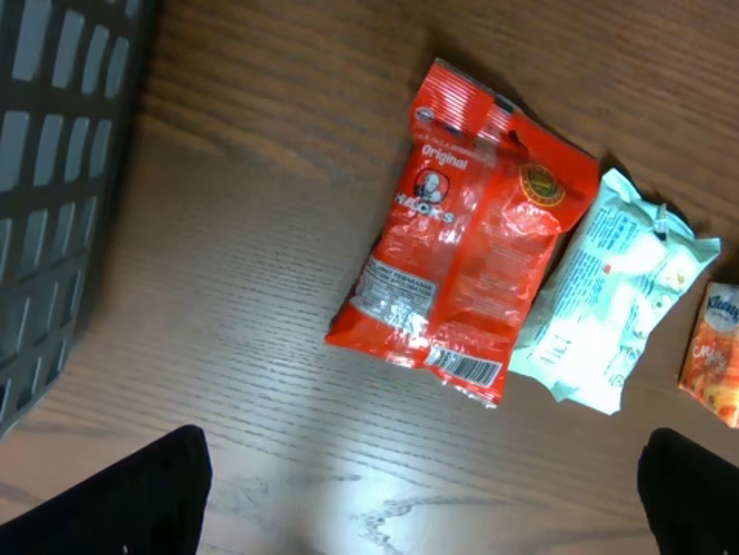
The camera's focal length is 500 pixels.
### The red snack bag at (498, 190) or the pale pouch: which one is nearer the fingertips?
A: the red snack bag
B: the pale pouch
A

